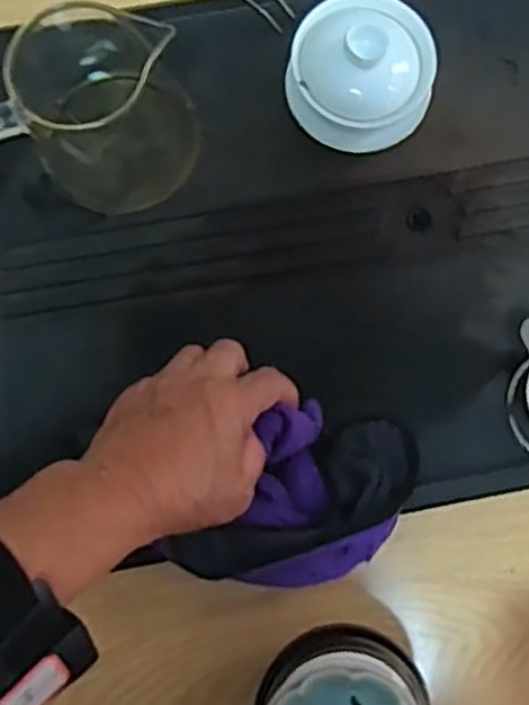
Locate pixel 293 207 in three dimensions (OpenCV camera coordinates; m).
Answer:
(0.020, -0.100, 0.540)

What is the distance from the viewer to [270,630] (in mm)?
492

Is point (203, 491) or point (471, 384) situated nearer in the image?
point (203, 491)

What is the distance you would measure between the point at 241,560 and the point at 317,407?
10.3cm

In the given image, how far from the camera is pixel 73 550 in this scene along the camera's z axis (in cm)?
37.0

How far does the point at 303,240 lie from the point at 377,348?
0.090 meters

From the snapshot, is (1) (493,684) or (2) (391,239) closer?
(1) (493,684)

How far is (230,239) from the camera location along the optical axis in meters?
0.541

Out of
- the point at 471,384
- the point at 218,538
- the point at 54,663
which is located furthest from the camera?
the point at 471,384

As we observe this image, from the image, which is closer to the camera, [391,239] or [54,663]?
[54,663]

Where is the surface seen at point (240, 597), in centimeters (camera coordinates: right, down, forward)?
(-1.3, 14.5, 49.9)

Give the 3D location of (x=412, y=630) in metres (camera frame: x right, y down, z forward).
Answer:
(0.090, 0.166, 0.494)

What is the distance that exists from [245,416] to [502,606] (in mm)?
196

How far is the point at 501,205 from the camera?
0.529 meters

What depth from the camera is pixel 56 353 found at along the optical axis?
531mm

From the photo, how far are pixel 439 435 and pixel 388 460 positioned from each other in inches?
1.43

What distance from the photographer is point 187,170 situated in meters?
0.539

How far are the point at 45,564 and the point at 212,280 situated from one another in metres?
0.233

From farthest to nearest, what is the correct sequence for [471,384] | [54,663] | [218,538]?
[471,384] → [218,538] → [54,663]

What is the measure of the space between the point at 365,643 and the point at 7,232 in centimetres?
34.1

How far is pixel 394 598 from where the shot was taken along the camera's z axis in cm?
49.9

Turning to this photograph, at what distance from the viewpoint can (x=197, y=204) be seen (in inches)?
21.32

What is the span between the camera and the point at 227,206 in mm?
541
